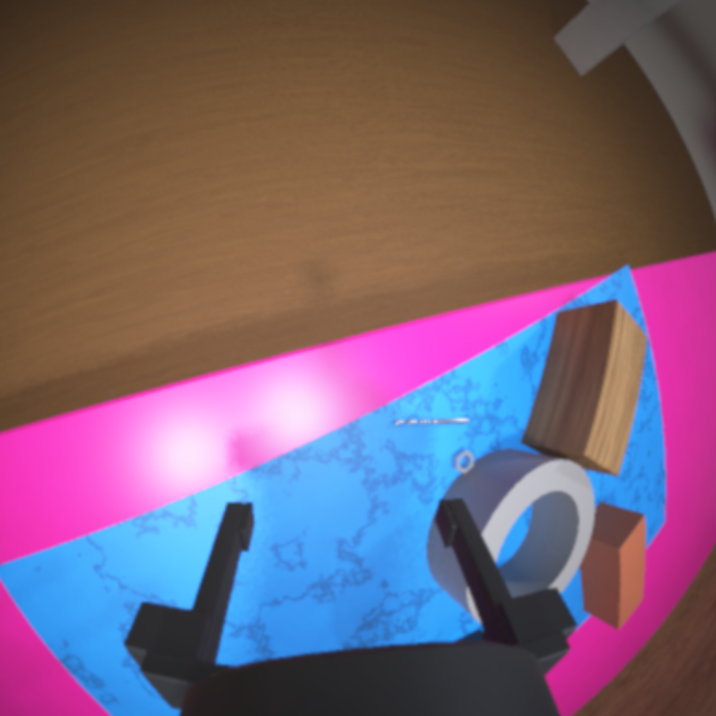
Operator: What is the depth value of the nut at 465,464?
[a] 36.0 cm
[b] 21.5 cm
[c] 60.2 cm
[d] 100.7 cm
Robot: b
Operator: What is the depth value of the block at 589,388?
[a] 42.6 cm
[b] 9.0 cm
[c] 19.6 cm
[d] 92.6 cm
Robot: c
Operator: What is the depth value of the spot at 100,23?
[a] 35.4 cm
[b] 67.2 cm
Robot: b
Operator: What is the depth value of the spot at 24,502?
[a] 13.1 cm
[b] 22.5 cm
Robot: a
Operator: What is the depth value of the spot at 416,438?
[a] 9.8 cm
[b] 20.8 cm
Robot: b
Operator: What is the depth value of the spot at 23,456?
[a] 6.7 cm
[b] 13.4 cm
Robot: b
